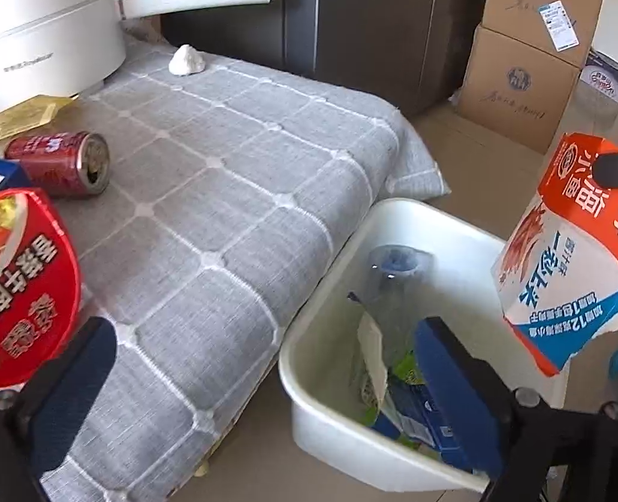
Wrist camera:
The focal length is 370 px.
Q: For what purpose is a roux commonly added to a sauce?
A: To thicken it
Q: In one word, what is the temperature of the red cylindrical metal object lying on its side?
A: Unknown
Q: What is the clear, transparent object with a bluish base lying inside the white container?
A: A plastic bottle
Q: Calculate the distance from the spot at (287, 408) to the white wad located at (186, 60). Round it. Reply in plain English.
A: The direct distance between the spot at (287, 408) and the white wad located at (186, 60) works out to 46 cm.
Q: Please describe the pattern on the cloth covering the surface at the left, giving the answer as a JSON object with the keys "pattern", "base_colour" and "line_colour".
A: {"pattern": "grid", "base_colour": "grey", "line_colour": "white"}
